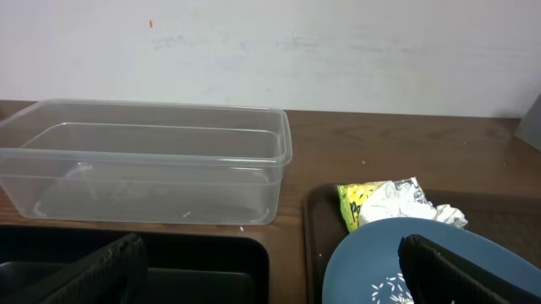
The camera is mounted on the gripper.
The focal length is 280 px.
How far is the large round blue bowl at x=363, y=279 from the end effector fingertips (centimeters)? 19.9
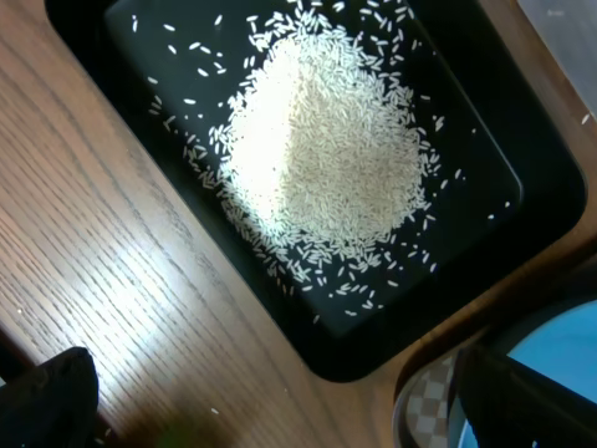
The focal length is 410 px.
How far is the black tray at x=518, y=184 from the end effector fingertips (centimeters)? 23.7
